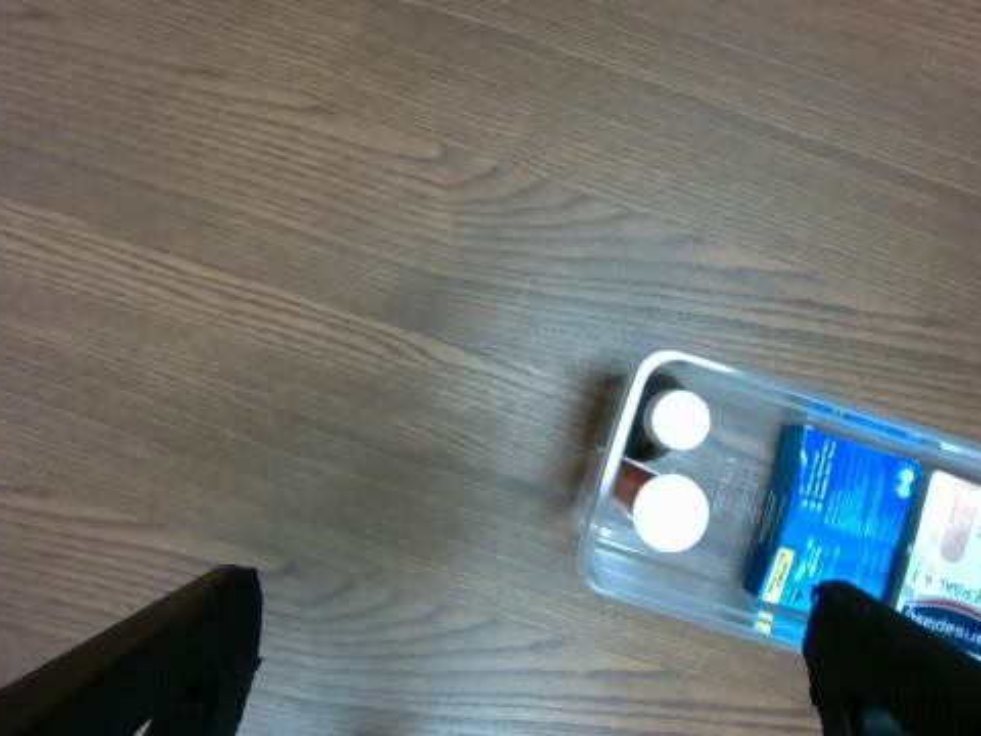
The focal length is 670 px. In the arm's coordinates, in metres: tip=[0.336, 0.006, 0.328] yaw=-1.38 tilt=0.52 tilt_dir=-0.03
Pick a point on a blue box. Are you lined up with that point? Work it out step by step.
Blue box: pixel (841, 497)
Where the gripper would land: (468, 450)
Error right in the image ≈ 0.232 m
Error up in the image ≈ -0.027 m
Image right, in the arm's axes = (cos(yaw), sin(yaw)) = (cos(-1.38), sin(-1.38)) = (0.190, -0.982)
Image up, in the arm's axes = (-sin(yaw), cos(yaw)) = (0.982, 0.190)
Move = error right × image right + error up × image up = 0.232 × (0.190, -0.982) + (-0.027) × (0.982, 0.190) = (0.018, -0.233) m
New position = tip + move = (0.336, 0.006) + (0.018, -0.233) = (0.354, -0.227) m
Distance to move = √(0.018² + (-0.233)²) = 0.234 m
Lined up (within 0.02 m)? 0.234 ≥ 0.02, so no
